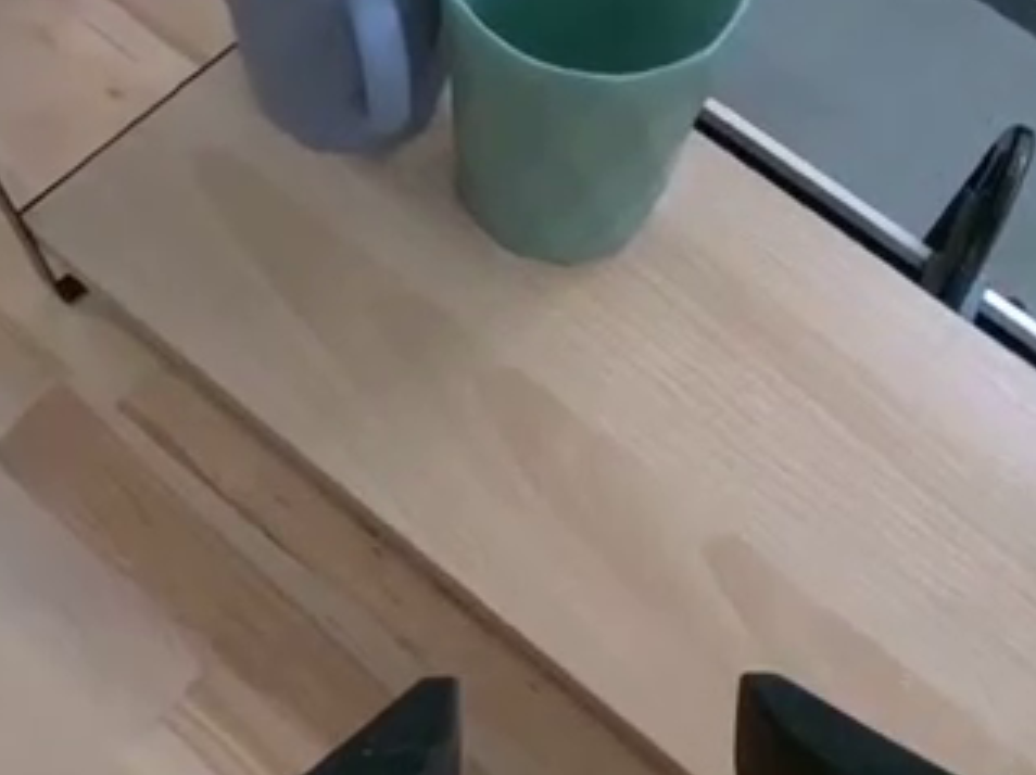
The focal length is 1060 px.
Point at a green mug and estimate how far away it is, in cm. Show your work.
Pixel: (591, 30)
Edge pixels: (454, 107), (698, 107)
Span in pixels = 698 - 454 = 244 px
Real span ≈ 7.3 cm
Depth = focal length · real span / span in pixels = 1060 · 7.3 / 244 = 31.7 cm
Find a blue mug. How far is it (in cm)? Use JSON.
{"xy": [337, 11], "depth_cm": 31.2}
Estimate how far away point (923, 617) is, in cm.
34.2
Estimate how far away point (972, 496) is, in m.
0.359
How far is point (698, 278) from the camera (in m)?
0.379
